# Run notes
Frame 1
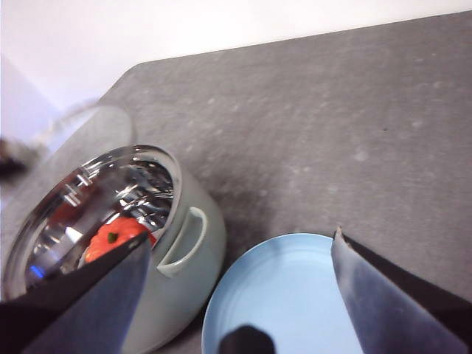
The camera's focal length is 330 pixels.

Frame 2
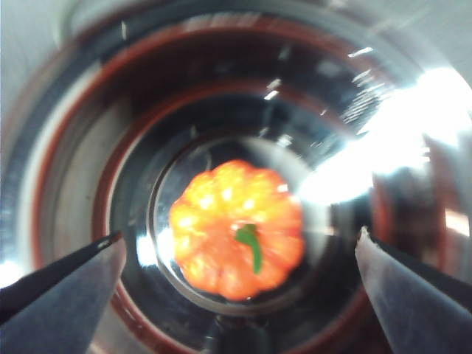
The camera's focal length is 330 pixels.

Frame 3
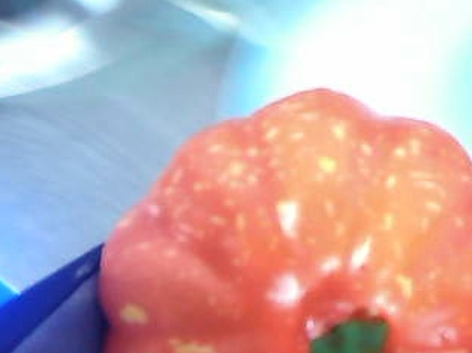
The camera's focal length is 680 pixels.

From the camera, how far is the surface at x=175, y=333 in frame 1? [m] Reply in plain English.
The surface at x=175, y=333 in frame 1 sits about 0.369 metres away.

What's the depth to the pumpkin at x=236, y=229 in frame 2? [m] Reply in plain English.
The camera is 0.193 metres from the pumpkin at x=236, y=229 in frame 2.

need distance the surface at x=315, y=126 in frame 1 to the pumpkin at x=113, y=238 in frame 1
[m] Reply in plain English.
Estimated: 0.337 metres.

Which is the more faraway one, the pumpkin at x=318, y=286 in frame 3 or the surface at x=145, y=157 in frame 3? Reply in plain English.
the surface at x=145, y=157 in frame 3

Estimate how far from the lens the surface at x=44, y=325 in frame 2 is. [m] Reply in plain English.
It's roughly 0.083 metres from the lens.

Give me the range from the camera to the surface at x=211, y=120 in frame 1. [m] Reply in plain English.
0.658 metres from the camera.

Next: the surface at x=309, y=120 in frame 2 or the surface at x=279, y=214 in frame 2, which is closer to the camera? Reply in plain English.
That's the surface at x=279, y=214 in frame 2.

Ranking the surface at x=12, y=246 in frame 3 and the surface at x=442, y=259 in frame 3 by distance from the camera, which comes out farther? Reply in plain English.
The more distant is the surface at x=12, y=246 in frame 3.

